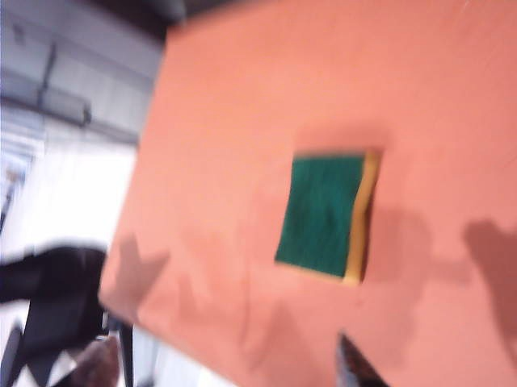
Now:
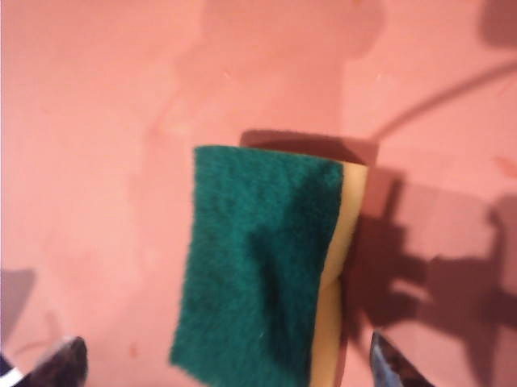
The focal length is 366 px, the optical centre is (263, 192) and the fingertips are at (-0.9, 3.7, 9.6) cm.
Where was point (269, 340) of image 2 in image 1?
[328, 239]
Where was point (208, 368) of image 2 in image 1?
[297, 256]
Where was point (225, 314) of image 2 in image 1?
[306, 229]
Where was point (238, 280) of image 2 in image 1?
[313, 213]
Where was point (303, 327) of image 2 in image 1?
[344, 232]
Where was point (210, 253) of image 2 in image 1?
[299, 202]
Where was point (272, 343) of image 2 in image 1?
[330, 239]
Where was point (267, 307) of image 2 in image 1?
[327, 224]
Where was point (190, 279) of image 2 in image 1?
[287, 217]
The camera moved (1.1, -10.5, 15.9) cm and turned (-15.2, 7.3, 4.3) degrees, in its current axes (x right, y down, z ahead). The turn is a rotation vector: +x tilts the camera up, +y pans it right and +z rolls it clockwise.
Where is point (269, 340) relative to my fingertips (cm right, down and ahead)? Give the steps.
Match in image 1: (328, 239)
Lens distortion: small
Corrected for the turn = (328, 239) rotated by (15.2, -7.3, -4.3) degrees = (280, 138)
Disparity in y = 138 − 340 = -202 px
Pixels from centre = 138 − 192 = -54 px
Depth = (focal length × move down − pixels from centre × move ahead) / disparity = (366 × (-10.5) − (-54) × 15.9) / (-202) = (-3843 − (-858.6)) / (-202) = -2984.4 / (-202) = 14.8 cm
Right of the camera = (x − centre x) × depth / focal length = (269 − 263) × 14.8 / 366 = 0.2 cm
Down from the camera = (y − centre y) × depth / focal length = (340 − 192) × 14.8 / 366 = 6.0 cm
Offset = (right, down, depth) − fingertips = (0.2, 6.0, 14.8) − (-0.9, 3.7, 9.6) = (1.1, 2.3, 5.2) cm
Would the fingertips close on that exact spot? no
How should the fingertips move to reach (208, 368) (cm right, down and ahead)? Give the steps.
Match in image 1: (297, 256)
Lens distortion: small
Corrected for the turn = (297, 256) rotated by (15.2, -7.3, -4.3) degrees = (251, 157)
Disparity in y = 157 − 368 = -211 px
Pixels from centre = 157 − 192 = -35 px
Depth = (focal length × move down − pixels from centre × move ahead) / disparity = (366 × (-10.5) − (-35) × 15.9) / (-211) = (-3843 − (-556.5)) / (-211) = -3286.5 / (-211) = 15.6 cm
Right of the camera = (x − centre x) × depth / focal length = (208 − 263) × 15.6 / 366 = -2.3 cm
Down from the camera = (y − centre y) × depth / focal length = (368 − 192) × 15.6 / 366 = 7.5 cm
Offset = (right, down, depth) − fingertips = (-2.3, 7.5, 15.6) − (-0.9, 3.7, 9.6) = (-1.4, 3.8, 6.0) cm
Would the fingertips close on that exact spot? no
